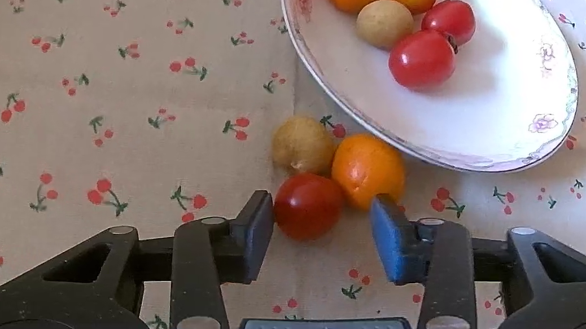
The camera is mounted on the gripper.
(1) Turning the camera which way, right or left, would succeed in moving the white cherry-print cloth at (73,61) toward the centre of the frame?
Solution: left
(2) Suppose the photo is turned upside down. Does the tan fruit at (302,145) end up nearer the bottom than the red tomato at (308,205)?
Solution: yes
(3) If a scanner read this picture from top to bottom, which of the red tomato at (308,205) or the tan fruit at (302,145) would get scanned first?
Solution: the tan fruit
